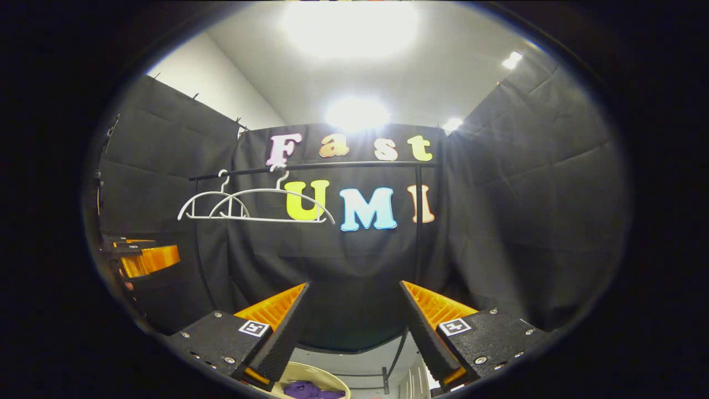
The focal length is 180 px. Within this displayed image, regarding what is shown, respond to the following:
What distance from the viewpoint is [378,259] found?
105.0 centimetres

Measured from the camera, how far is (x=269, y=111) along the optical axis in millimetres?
2752

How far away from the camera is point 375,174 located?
120.4 cm

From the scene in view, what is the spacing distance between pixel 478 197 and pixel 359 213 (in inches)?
29.69

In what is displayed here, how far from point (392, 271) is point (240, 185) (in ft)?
4.167

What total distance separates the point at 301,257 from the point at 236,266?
555 mm

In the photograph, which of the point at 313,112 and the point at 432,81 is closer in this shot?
the point at 432,81

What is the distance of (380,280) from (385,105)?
10.120ft

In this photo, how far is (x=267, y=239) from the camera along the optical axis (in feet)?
3.508

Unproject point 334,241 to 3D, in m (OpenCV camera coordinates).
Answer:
(-0.133, 0.269, 1.075)

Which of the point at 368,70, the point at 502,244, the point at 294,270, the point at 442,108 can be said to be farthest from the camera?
the point at 442,108

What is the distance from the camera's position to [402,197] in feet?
3.792

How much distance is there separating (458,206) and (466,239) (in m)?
0.246

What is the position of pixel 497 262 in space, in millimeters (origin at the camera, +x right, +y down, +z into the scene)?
(687, 327, 616)

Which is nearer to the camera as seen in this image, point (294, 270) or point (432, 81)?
point (294, 270)

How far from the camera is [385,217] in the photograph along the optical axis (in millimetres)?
1116

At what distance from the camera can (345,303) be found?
0.979 m

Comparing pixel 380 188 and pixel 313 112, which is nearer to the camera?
pixel 380 188

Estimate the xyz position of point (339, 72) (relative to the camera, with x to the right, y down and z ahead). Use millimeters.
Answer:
(-235, -2192, 1950)

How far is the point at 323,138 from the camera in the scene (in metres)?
1.296

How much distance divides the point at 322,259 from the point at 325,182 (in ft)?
1.882

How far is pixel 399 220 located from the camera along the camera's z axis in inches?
43.85

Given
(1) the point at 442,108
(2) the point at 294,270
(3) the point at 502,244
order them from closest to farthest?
1. (3) the point at 502,244
2. (2) the point at 294,270
3. (1) the point at 442,108
